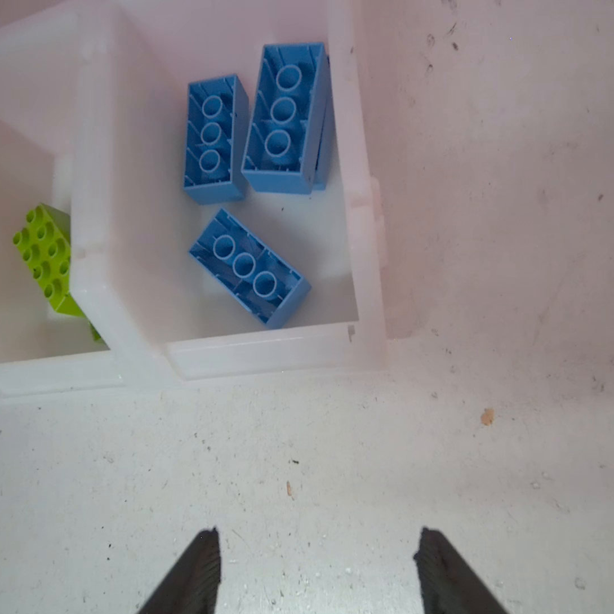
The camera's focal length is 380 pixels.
Moving the lime green lego located at column 44, row 247 over to the blue lego located at column 269, row 287 requires a horizontal shift in the frame to the right.
direction to move the lime green lego located at column 44, row 247 to reach the blue brick located at column 296, row 76, left or right: right
The blue lego located at column 269, row 287 is the target; the vertical direction the blue brick located at column 296, row 76 needs to travel in the image is down.
